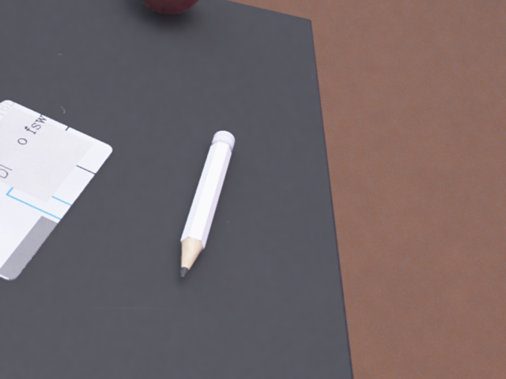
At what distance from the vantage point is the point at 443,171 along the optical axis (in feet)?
5.47

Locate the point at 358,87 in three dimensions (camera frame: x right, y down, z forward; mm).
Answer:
(231, -224, 1791)

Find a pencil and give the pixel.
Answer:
(205,199)

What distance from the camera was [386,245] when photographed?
1475mm

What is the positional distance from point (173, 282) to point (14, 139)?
3.77 inches

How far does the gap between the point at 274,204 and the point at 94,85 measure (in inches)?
4.12

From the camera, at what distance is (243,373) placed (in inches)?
11.91

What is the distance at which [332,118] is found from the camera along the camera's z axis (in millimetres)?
1690

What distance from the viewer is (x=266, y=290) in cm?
33.3

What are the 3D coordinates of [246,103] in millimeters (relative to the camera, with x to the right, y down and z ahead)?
(-3, -43, 412)

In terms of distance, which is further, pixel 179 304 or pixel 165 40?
pixel 165 40

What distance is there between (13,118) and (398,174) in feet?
4.34

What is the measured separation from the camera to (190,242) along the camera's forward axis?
0.33 metres

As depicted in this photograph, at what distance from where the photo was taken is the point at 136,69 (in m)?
0.41

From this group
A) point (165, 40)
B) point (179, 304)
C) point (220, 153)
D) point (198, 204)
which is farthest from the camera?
point (165, 40)

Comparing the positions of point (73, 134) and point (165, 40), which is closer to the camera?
point (73, 134)

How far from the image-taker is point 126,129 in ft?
1.23
